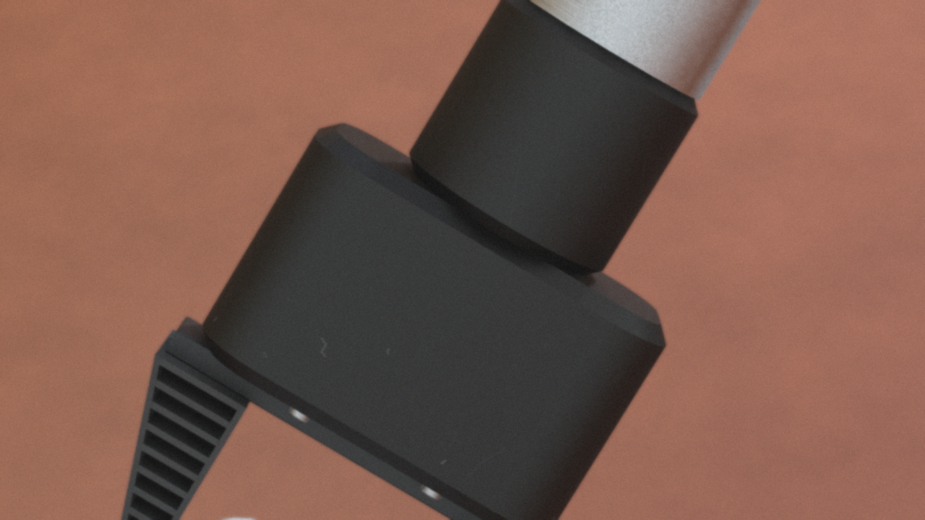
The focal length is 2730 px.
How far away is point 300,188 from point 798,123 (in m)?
0.693

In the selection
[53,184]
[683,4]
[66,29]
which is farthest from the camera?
[66,29]

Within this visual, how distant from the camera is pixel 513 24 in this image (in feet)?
1.949

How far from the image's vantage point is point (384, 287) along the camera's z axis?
0.594m

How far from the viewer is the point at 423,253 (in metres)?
0.593

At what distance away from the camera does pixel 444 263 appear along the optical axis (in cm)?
59.3

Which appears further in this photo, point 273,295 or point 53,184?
point 53,184

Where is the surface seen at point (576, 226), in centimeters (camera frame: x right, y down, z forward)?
(2.5, -0.7, 59.3)

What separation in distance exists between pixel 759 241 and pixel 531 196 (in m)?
0.617

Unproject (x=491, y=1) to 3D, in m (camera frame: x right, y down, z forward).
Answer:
(0.014, -0.127, 1.346)

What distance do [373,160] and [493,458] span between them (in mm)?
70

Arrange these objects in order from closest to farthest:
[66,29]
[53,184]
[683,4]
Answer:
1. [683,4]
2. [53,184]
3. [66,29]

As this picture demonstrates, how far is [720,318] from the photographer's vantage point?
1.156 metres

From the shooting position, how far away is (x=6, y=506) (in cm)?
107.8

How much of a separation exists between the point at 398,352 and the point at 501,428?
0.092ft

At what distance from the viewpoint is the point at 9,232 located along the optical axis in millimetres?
1214

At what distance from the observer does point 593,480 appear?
1.081 m

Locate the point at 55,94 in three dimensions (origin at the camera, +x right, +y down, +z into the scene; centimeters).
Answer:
(-19.3, -7.9, 129.5)

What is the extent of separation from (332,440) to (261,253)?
0.153 ft

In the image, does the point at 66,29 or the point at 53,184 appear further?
the point at 66,29

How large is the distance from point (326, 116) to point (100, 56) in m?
0.123

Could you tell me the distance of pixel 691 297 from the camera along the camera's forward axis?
116.7 cm

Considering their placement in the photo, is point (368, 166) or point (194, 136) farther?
point (194, 136)
